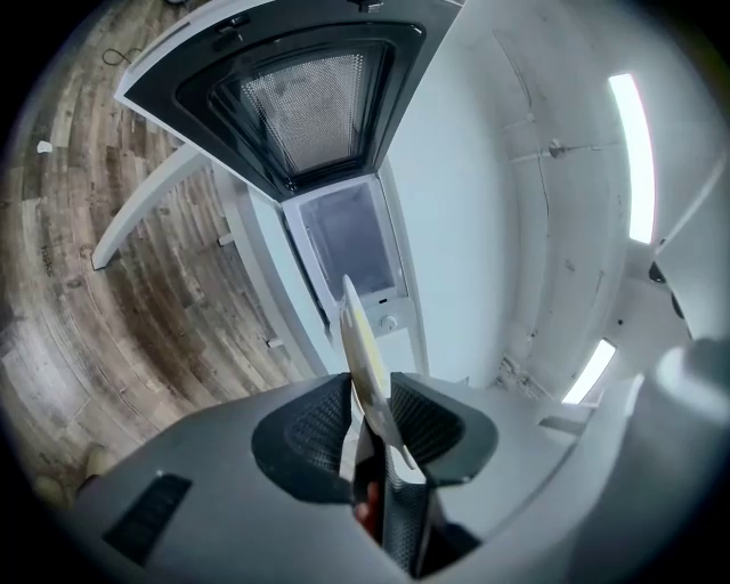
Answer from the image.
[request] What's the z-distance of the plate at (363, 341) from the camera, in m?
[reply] 0.111 meters.
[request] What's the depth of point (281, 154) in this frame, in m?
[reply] It's 0.195 meters away.
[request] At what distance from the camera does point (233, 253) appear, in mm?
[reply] The depth is 1153 millimeters.
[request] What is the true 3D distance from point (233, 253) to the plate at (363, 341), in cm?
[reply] Looks like 152.6 centimeters.
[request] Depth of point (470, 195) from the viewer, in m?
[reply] Depth: 1.545 meters.
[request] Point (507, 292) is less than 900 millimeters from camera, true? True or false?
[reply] false
